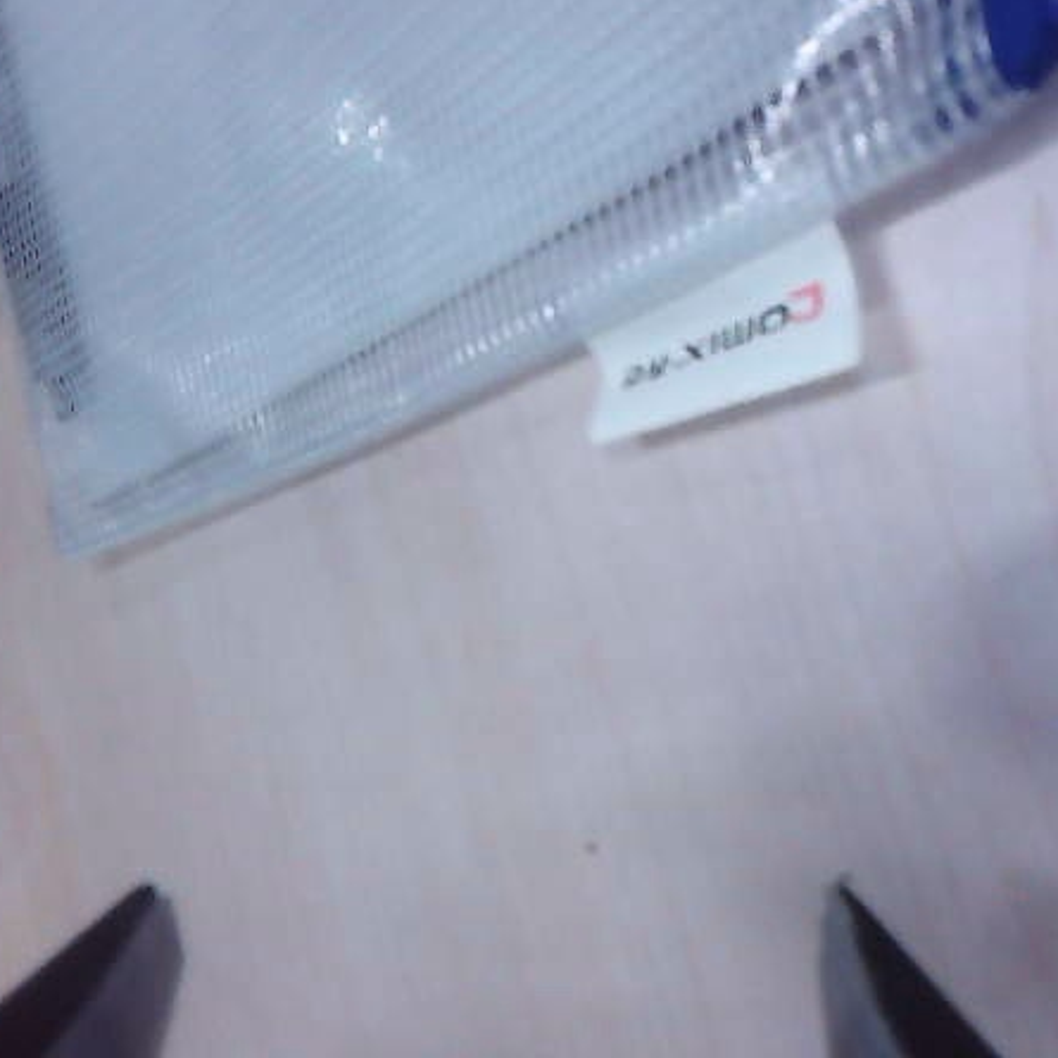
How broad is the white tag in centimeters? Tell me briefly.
Width-wise, the white tag comes in at 1.6 cm.
